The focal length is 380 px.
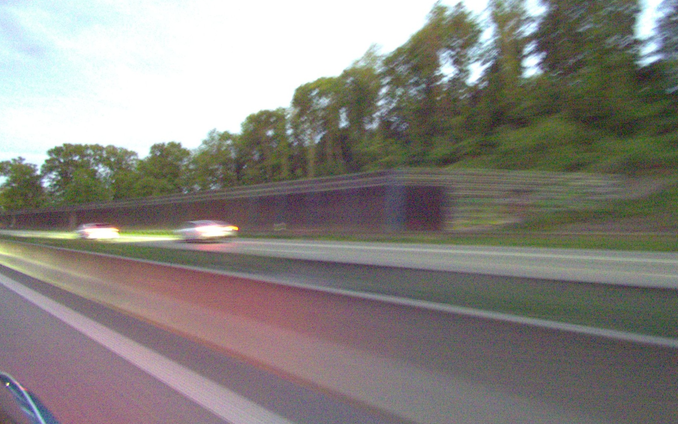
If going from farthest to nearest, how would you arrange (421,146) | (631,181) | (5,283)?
1. (421,146)
2. (631,181)
3. (5,283)

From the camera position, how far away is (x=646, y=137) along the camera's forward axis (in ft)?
103

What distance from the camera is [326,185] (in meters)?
30.3

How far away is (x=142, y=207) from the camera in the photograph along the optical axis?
5191 cm

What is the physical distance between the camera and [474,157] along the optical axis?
2026 inches

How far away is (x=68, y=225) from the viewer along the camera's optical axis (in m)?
71.4

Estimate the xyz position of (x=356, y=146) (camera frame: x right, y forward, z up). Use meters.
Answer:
(3.17, 68.88, 11.63)

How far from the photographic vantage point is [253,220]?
36202mm

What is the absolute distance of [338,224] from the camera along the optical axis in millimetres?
29129

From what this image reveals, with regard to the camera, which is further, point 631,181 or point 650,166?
point 650,166

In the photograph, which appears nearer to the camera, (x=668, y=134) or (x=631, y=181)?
(x=631, y=181)

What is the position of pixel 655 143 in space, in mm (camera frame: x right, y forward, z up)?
(28340, 34460, 5947)

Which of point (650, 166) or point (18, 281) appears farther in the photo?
point (650, 166)

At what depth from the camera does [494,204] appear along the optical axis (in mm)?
26736

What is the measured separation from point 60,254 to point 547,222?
25.9 metres

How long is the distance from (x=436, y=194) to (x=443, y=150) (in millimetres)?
27654

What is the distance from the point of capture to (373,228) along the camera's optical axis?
26976 millimetres

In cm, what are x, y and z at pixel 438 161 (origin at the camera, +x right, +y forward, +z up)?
(1355, 5161, 666)

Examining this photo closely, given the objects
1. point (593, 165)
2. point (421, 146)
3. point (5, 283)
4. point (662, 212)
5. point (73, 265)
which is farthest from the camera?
point (421, 146)

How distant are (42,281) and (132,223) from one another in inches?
1970

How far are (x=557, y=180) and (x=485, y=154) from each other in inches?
828

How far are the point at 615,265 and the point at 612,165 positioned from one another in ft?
80.4

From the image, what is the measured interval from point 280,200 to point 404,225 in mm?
12688
